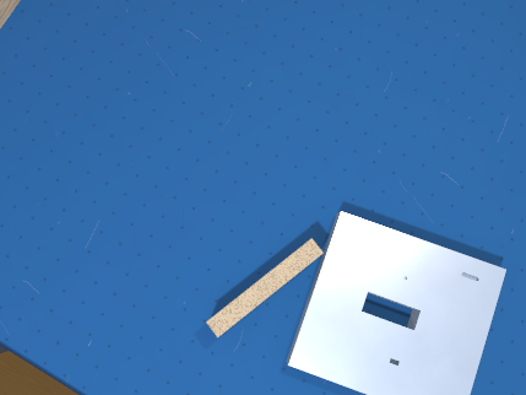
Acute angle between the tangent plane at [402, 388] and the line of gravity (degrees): 90°
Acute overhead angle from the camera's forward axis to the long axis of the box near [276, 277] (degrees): 51°
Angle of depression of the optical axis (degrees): 78°
